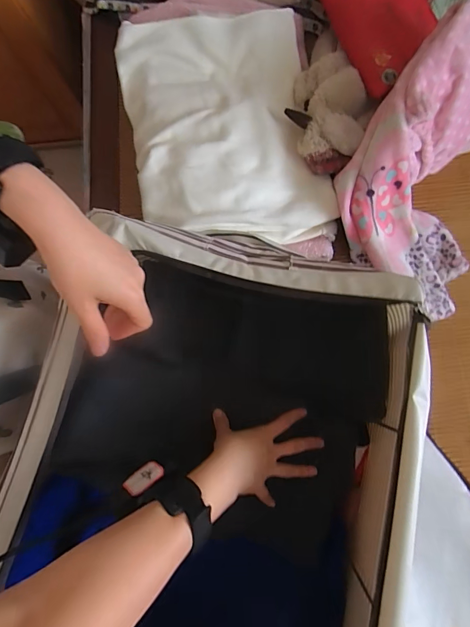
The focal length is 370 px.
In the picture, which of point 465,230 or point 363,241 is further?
point 465,230

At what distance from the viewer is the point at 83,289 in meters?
0.300

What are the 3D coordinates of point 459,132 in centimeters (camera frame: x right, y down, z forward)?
(43.5, -35.0, 67.5)

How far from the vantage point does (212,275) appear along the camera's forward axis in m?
0.415

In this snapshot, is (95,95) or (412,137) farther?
(95,95)

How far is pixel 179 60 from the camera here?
688 millimetres

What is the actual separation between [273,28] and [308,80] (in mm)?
139

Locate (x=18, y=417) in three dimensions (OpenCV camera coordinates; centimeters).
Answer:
(-29.5, 14.1, 52.1)

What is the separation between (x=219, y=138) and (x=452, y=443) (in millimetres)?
697

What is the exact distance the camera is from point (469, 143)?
74.0cm

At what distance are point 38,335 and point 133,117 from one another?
0.439 m

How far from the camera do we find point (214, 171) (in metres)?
0.655

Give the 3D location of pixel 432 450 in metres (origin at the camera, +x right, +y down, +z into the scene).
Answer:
(0.311, 0.214, 0.581)

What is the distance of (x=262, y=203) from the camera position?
2.171ft

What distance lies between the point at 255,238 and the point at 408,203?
1.174 feet

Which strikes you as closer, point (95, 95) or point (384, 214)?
point (384, 214)

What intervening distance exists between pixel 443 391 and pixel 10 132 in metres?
0.752

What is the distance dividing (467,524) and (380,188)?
52.2cm

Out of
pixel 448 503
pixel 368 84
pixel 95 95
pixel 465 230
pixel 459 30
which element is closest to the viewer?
pixel 448 503

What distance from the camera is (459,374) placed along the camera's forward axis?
0.694 metres

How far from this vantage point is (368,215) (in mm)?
648

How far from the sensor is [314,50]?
779 mm

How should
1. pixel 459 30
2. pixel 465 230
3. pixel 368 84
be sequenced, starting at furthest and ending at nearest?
pixel 465 230 > pixel 368 84 > pixel 459 30
